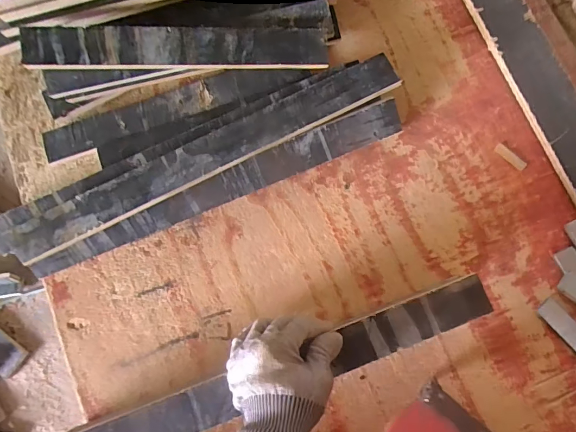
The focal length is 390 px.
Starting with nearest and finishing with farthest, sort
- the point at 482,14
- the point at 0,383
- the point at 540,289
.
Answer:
the point at 540,289
the point at 482,14
the point at 0,383

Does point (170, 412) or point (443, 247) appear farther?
point (443, 247)

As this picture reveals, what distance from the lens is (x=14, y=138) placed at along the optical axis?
591 mm

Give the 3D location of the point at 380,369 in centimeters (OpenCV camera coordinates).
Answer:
(11.6, 19.1, 47.7)

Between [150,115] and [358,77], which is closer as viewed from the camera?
[358,77]

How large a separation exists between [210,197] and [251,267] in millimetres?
106

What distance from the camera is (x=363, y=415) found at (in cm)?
47.0

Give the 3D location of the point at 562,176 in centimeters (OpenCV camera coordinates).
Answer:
(36.7, -5.3, 49.4)

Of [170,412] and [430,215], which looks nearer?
[170,412]

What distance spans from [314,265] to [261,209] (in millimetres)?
103

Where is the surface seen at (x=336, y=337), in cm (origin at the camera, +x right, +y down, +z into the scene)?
(5.4, 13.2, 42.1)

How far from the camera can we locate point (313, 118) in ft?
1.615

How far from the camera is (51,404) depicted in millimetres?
1169

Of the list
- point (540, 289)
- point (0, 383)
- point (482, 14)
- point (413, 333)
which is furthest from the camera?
point (0, 383)

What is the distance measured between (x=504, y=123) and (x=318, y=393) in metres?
0.429

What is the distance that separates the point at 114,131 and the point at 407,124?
0.405 meters

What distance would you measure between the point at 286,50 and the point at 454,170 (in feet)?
0.905

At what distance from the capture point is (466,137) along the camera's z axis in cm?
52.2

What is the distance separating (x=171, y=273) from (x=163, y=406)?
16.0cm

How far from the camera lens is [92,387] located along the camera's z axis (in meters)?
0.509

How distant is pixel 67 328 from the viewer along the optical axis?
530mm

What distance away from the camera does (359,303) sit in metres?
0.496

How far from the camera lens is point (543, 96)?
1.683ft
